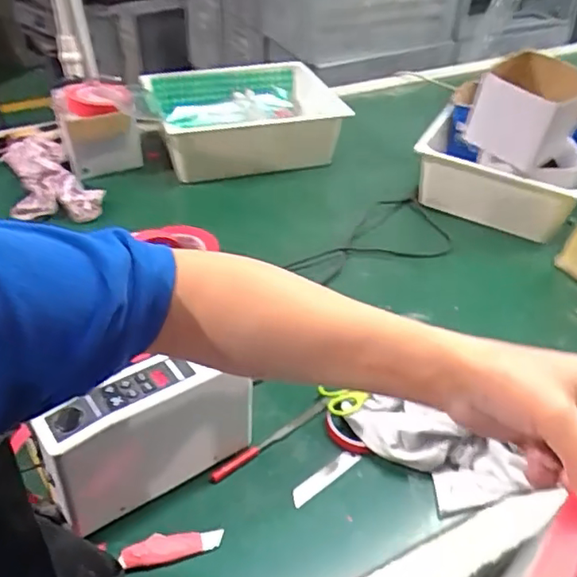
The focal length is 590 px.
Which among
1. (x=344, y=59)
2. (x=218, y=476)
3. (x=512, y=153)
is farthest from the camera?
(x=344, y=59)

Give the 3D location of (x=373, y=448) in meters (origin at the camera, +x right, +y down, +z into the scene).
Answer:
(0.095, 0.180, 0.655)

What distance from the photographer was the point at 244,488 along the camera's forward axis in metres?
0.64

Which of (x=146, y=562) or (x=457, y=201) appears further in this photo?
(x=457, y=201)

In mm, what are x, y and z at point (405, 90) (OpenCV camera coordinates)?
(303, -513, 1529)

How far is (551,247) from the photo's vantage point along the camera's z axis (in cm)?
103.3

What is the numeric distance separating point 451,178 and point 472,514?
23.70 inches

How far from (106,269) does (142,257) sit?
1.01 inches

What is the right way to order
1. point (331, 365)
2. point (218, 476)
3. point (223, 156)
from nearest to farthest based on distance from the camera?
point (331, 365) < point (218, 476) < point (223, 156)

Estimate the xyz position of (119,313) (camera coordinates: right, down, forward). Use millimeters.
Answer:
(-95, 14, 327)

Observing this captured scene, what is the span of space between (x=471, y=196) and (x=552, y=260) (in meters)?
0.18

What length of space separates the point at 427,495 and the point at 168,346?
1.296ft

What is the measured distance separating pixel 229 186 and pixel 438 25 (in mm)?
1131

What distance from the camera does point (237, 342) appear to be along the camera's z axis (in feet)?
1.16

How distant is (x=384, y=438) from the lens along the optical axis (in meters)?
0.65

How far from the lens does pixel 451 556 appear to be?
0.57 metres

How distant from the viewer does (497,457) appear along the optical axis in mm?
642

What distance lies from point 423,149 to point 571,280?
1.080 ft

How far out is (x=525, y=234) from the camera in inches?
40.70

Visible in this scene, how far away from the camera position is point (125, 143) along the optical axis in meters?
1.13

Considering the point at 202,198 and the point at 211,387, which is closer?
the point at 211,387

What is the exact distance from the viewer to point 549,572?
259 millimetres

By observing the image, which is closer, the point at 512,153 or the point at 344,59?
the point at 512,153
